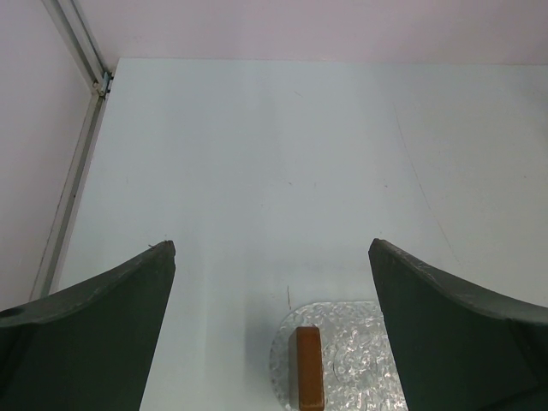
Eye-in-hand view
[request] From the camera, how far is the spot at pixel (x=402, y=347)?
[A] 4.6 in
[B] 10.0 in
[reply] A
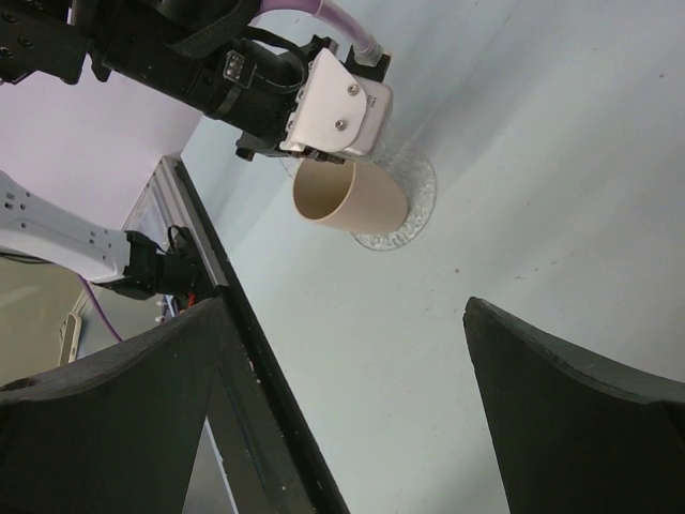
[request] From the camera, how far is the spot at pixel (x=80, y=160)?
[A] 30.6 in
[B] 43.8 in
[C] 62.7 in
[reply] A
